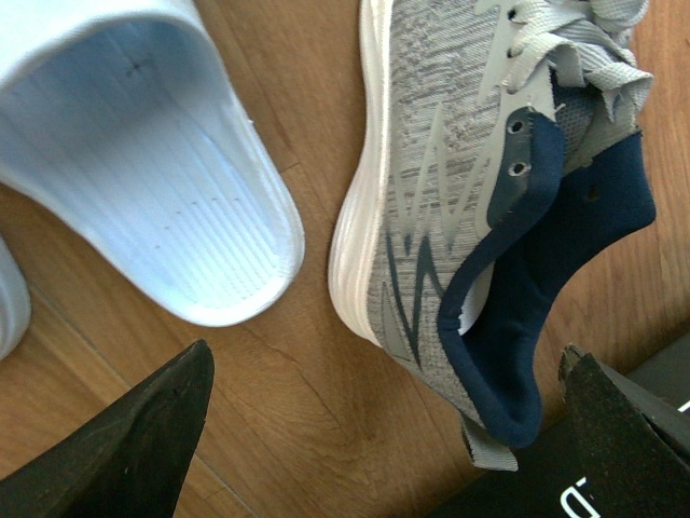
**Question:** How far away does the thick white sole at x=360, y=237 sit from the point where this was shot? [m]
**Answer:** 0.204 meters

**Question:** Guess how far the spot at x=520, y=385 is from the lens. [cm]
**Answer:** 16.4 centimeters

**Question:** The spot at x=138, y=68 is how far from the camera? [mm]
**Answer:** 165 millimeters

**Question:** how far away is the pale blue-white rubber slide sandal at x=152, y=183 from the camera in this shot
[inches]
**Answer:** 7.2 inches

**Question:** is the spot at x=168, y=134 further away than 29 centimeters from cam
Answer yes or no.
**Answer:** no

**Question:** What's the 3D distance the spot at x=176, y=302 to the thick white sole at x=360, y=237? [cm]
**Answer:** 9.1 centimeters

